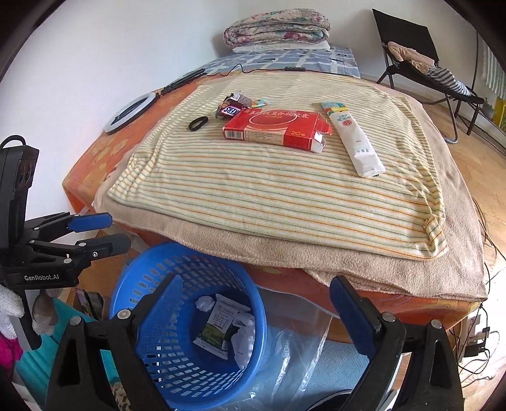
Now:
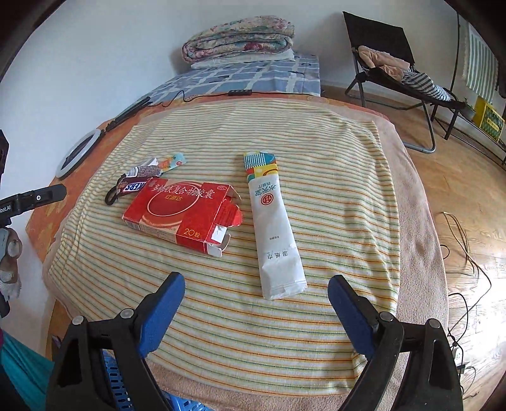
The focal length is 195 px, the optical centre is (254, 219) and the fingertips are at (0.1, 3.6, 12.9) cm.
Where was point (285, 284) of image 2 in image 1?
[372, 165]
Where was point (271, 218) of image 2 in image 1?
[353, 131]
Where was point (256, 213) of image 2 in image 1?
[341, 130]
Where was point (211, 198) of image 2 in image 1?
[306, 117]
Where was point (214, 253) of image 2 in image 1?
[316, 149]
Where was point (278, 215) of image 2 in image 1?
[357, 130]
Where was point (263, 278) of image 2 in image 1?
[356, 163]
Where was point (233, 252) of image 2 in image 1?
[328, 150]
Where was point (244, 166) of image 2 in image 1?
[322, 107]
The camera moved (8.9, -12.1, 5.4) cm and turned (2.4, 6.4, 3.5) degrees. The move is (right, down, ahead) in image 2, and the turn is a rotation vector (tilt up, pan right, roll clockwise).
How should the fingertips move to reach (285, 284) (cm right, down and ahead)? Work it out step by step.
Match in image 1: (372, 165)
Lens distortion: too large to triangulate
Depth by eye ≈ 16.3 cm
Right of the camera ≈ 2.7 cm
Down from the camera ≈ 5.7 cm
Offset = (right, down, depth) - fingertips = (2.7, 5.7, 16.3) - (0.1, 3.6, 12.9) = (2.6, 2.1, 3.4) cm
Would closing now pinch that exact spot? no
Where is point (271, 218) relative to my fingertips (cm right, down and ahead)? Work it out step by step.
Match in image 1: (353, 131)
Lens distortion: too large to triangulate
Depth by eye ≈ 19.6 cm
Right of the camera = (x - centre x) * depth / focal length = (271 - 254) * 19.6 / 195 = 1.7 cm
Down from the camera = (y - centre y) * depth / focal length = (218 - 219) * 19.6 / 195 = -0.1 cm
Offset = (right, down, depth) - fingertips = (1.7, -0.1, 19.6) - (0.1, 3.6, 12.9) = (1.6, -3.7, 6.7) cm
Would closing now pinch that exact spot? no
